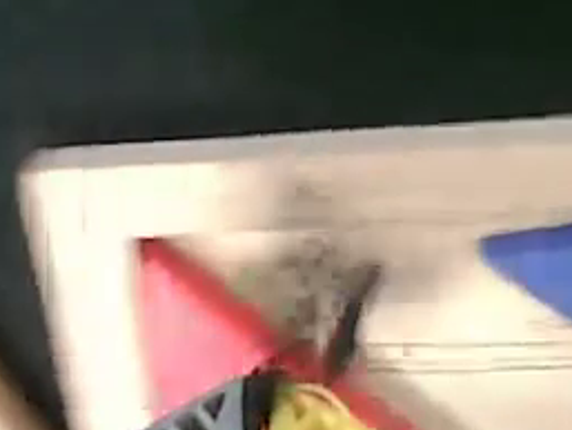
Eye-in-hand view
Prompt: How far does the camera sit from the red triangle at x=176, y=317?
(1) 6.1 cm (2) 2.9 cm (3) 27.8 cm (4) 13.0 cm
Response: 4

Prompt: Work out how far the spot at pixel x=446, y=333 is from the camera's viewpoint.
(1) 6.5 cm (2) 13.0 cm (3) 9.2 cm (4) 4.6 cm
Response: 2

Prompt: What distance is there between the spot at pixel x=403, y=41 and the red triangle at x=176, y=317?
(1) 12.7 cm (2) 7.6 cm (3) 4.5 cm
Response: 3

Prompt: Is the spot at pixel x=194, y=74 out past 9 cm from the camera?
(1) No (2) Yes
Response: 2

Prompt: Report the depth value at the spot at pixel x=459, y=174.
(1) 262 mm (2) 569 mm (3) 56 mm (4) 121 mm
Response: 4

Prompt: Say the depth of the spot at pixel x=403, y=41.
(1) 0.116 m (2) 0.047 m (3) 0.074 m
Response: 1

